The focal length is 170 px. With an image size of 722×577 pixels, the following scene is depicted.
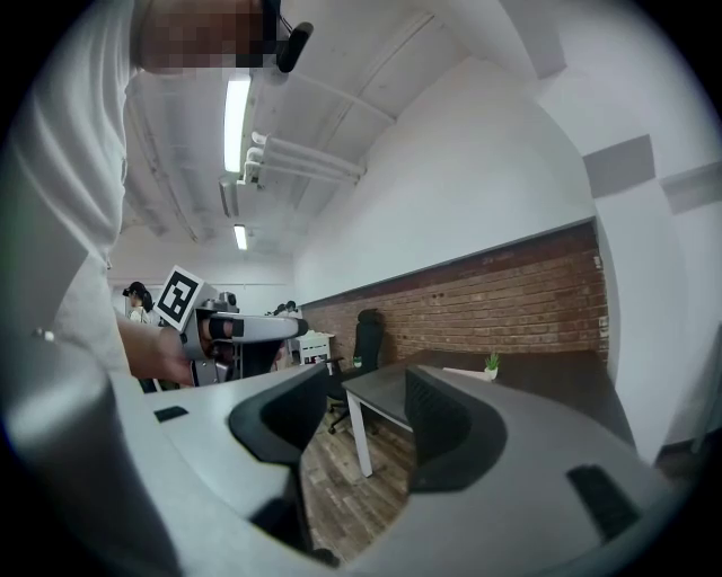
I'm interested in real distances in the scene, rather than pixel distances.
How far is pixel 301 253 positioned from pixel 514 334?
14.622 ft

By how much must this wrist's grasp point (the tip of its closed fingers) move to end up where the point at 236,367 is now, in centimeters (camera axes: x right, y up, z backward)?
(-18.9, -7.8, -10.3)

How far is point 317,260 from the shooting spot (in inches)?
127.24

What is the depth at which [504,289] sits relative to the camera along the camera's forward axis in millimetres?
889

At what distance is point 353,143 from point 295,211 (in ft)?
6.045

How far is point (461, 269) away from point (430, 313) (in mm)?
450

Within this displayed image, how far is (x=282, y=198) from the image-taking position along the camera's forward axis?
8.941 ft

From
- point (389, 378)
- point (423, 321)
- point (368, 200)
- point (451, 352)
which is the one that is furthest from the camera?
point (368, 200)

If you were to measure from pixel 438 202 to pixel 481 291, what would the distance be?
0.708 metres

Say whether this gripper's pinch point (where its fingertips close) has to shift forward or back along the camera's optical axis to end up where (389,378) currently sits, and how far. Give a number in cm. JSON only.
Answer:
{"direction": "forward", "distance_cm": 80.2}

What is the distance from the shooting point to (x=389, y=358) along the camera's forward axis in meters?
1.755

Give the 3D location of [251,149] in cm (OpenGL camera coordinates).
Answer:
(-115.6, 137.6, -127.8)

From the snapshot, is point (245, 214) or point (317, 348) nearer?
point (317, 348)

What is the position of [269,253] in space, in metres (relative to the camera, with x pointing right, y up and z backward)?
(-2.902, 0.928, -4.775)

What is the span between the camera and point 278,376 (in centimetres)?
7.1

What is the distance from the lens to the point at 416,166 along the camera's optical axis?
1260 millimetres

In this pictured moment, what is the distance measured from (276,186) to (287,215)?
0.874m

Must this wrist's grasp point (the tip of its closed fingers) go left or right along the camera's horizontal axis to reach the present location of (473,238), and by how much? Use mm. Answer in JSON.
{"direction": "right", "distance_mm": 692}

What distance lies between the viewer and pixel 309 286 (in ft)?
11.951

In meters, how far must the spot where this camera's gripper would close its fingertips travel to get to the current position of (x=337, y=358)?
1.965

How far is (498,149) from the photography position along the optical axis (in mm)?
717

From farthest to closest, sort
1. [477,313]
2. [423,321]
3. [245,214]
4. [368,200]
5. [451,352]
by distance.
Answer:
[245,214] > [368,200] > [423,321] > [451,352] > [477,313]

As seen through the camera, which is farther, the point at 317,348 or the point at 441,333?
the point at 317,348

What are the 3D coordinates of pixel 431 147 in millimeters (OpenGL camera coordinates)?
(556, 1119, -1118)

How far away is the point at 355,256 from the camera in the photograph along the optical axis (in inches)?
81.43

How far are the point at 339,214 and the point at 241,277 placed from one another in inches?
145.69

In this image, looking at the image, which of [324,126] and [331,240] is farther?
[331,240]
